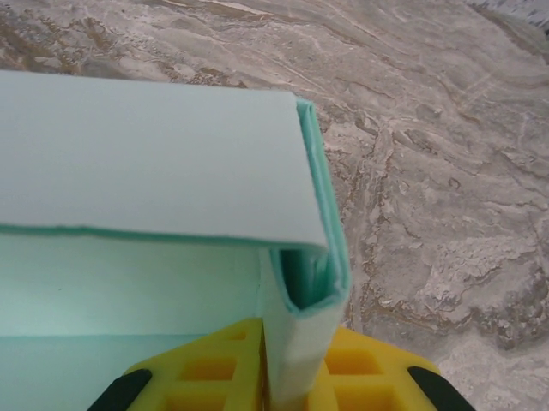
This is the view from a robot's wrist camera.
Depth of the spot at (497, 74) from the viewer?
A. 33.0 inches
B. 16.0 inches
B.
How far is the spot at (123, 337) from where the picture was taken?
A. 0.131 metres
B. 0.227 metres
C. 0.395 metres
A.
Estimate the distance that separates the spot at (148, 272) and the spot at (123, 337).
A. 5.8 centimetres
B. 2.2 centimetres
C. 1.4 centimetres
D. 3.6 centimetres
D.
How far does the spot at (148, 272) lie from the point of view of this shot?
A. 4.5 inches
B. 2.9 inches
A.
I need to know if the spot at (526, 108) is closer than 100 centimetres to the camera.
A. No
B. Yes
B.
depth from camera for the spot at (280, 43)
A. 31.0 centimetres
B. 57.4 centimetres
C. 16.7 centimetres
A.
